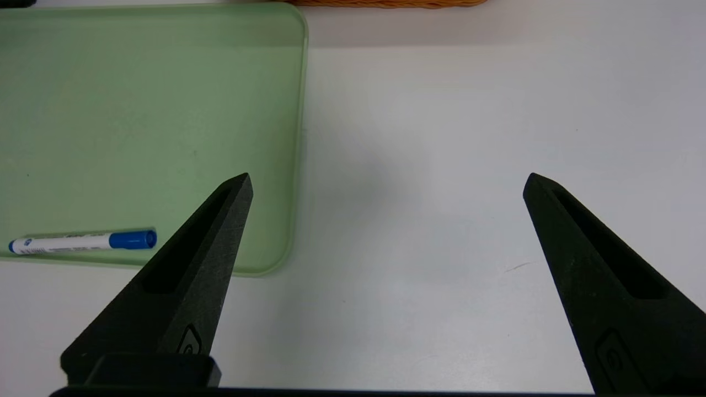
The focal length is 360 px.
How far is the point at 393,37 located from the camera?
1.156 ft

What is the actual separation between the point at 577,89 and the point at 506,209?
0.431 feet

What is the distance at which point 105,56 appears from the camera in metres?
0.382

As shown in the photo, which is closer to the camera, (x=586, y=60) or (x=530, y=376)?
(x=530, y=376)

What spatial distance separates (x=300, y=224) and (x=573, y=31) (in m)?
0.316

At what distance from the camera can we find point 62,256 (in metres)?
0.351

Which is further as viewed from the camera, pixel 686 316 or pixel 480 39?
pixel 480 39

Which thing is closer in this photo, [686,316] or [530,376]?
[686,316]

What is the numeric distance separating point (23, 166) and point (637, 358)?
19.99 inches

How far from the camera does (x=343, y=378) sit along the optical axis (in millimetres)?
308

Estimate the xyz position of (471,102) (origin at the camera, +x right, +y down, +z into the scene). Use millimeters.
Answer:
(108, -92, 334)

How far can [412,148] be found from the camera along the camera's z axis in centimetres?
33.3

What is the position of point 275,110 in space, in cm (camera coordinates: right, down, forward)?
(-7.9, -8.9, 35.2)

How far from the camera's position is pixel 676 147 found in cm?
31.0

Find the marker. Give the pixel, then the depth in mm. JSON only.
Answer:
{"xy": [83, 241], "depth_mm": 342}

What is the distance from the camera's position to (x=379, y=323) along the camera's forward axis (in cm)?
31.2

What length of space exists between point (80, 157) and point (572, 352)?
1.637ft

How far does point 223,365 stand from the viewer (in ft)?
1.052
